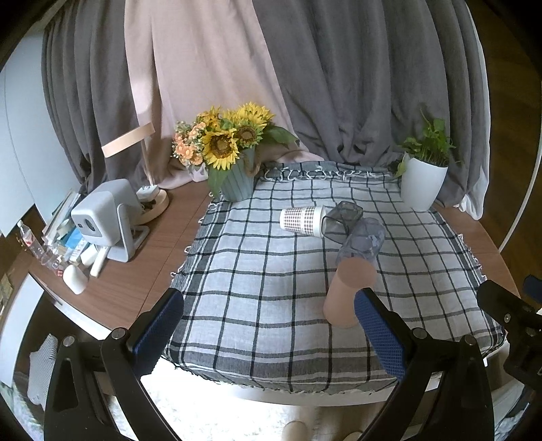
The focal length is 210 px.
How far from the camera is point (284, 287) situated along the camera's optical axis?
1.225 feet

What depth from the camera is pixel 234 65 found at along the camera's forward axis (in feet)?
1.525

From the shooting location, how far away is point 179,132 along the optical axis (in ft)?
1.368

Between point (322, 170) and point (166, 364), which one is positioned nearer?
point (166, 364)

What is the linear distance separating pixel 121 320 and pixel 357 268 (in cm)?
46.3

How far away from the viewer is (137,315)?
34.3 centimetres

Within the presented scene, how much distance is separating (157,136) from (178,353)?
0.737 meters

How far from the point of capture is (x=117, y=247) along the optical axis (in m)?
0.475

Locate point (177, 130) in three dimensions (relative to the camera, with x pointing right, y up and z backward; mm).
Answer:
(-213, 234, -415)

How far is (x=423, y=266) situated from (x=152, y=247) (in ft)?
2.186

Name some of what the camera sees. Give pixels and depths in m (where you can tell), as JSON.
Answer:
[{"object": "white pot", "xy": [422, 185], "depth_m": 0.443}, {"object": "dark clear cup", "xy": [342, 222]}, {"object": "checked cloth", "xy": [257, 288], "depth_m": 0.376}, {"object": "ribbed blue vase", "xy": [237, 185], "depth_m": 0.568}, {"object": "leafy green plant", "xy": [430, 141], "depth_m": 0.381}, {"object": "brown wooden desk", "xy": [149, 244], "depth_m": 0.509}]

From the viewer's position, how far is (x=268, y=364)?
26.7 centimetres

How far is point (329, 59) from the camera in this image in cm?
41.4

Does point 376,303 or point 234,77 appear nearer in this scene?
point 376,303

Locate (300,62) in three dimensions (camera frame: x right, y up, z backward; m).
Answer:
(0.088, 0.462, -0.432)

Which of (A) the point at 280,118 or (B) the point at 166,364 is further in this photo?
(A) the point at 280,118

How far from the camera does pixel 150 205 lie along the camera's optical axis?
0.599 m

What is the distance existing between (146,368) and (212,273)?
36.1 centimetres
